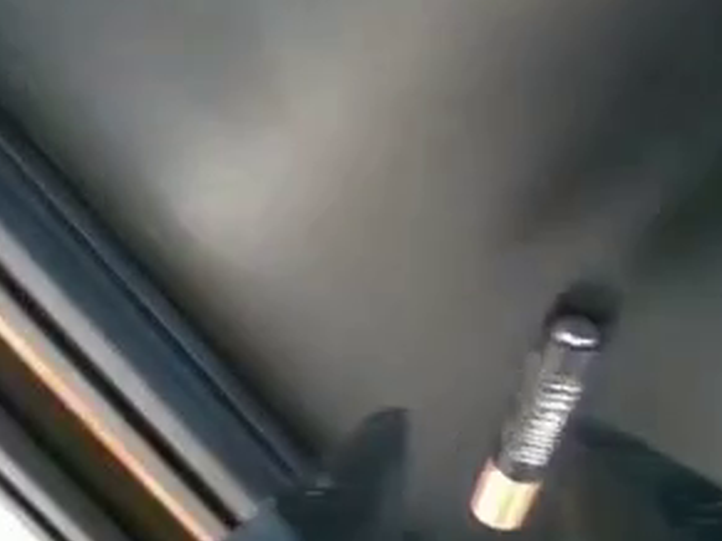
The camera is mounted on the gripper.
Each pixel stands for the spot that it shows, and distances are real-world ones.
Give an estimate of the distance between the spot at (x=8, y=251) and the spot at (x=8, y=428).
Answer: 51 mm
From this vantage point, how far off is the spot at (x=16, y=433)?
Answer: 187 mm
depth of the spot at (x=8, y=428)
Answer: 186 mm
Which of the two, the spot at (x=609, y=492) or the spot at (x=80, y=229), is further from the camera?
Answer: The spot at (x=80, y=229)
How far into the scene is the spot at (x=8, y=251), counting from the camera?
Answer: 158 mm
Camera distance of the spot at (x=643, y=291)?
Answer: 124 mm
What's the depth of the spot at (x=125, y=160) in this frame?
Answer: 154 mm
